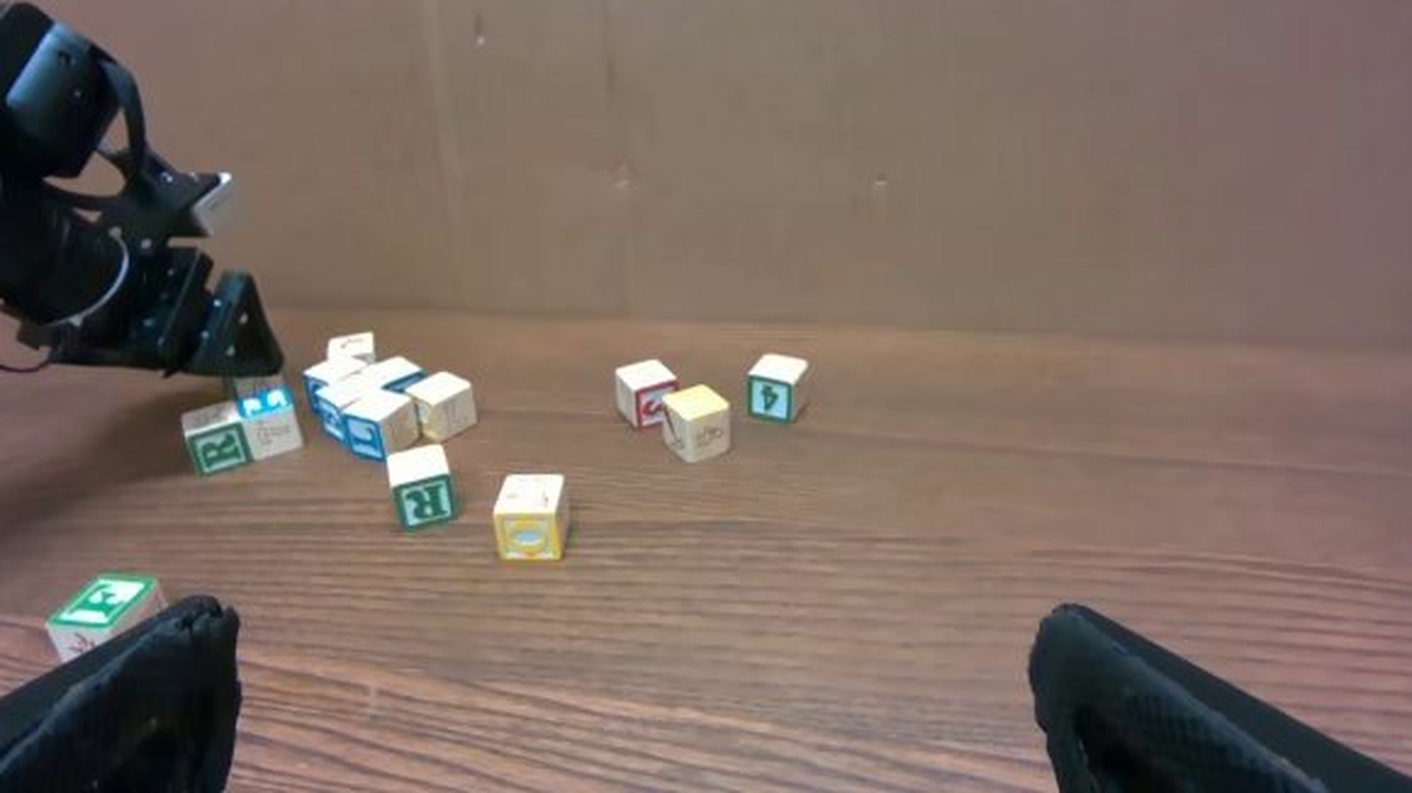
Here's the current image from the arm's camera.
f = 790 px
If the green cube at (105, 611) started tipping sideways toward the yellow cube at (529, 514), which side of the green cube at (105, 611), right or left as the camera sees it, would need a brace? right
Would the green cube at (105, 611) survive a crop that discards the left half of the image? no
